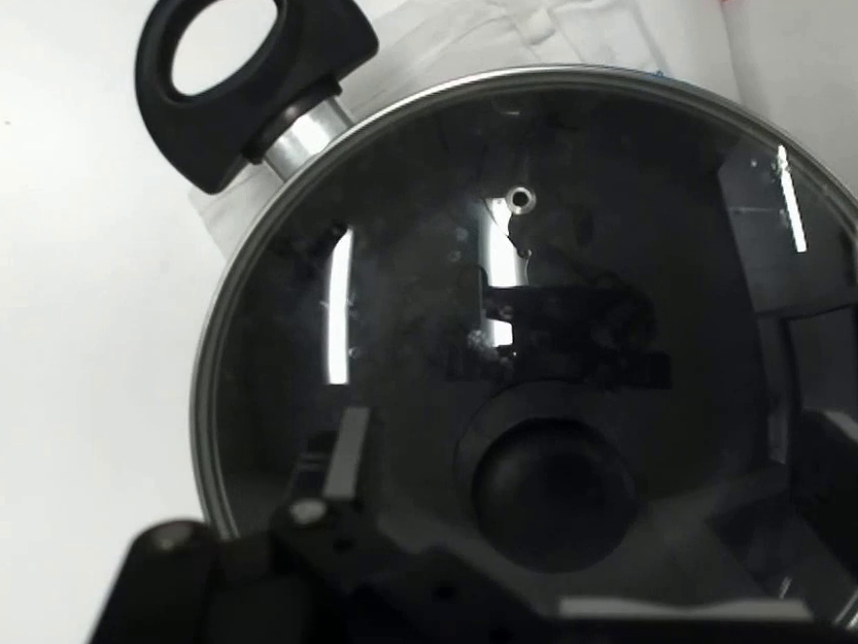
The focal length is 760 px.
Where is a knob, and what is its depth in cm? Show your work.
Pixel: (556, 493)
Edge pixels: (508, 444), (600, 559)
Size in pixels = √((600 - 508)² + (559 - 444)²) = 147 px
Real size ≈ 4.1 cm
Distance from the camera = focal length × real size / size in pixels = 760 × 4.1 / 147 = 21.2 cm
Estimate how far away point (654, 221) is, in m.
0.233
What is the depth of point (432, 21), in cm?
33.2
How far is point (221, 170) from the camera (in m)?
0.259
